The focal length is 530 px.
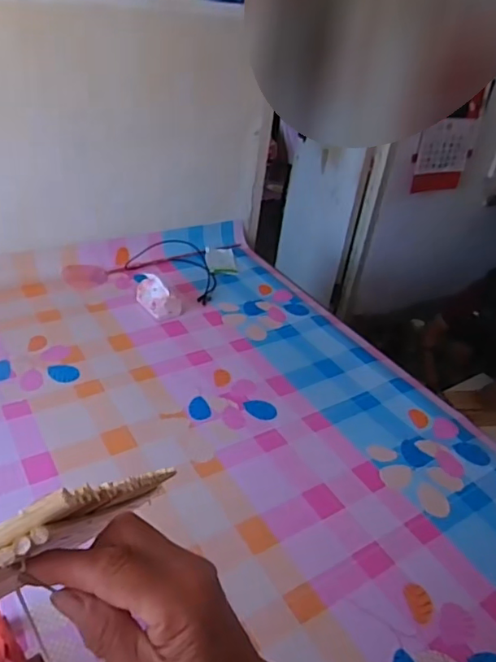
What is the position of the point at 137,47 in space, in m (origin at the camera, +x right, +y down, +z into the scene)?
(-0.315, -0.804, 1.508)

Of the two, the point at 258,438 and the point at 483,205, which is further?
the point at 483,205

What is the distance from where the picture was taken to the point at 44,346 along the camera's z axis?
1.450m

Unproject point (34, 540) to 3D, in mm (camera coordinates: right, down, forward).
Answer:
(-90, 89, 225)

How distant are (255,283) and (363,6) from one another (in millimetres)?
1194

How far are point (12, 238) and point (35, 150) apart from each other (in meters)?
0.280

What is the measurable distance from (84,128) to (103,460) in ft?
3.339

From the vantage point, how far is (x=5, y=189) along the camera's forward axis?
62.50 inches

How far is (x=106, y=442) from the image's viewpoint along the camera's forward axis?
47.48 inches

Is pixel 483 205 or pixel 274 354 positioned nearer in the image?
pixel 274 354

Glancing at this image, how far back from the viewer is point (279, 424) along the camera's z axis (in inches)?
51.11

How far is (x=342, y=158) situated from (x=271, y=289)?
848 mm

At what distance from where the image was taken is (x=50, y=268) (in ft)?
5.695

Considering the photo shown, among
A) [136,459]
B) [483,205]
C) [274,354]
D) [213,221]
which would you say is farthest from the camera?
[483,205]

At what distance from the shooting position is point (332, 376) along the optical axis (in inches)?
56.43

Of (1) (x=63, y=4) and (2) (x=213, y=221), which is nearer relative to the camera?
(1) (x=63, y=4)

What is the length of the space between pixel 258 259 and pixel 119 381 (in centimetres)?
77.1

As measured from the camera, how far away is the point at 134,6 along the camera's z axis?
1422 mm

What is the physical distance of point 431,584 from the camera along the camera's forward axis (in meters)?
0.957

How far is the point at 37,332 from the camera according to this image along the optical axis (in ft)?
4.880

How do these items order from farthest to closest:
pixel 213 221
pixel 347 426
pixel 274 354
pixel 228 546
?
pixel 213 221 → pixel 274 354 → pixel 347 426 → pixel 228 546

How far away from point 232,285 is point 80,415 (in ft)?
2.360

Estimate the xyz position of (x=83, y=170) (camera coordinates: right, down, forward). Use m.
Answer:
(-0.520, -0.507, 1.678)
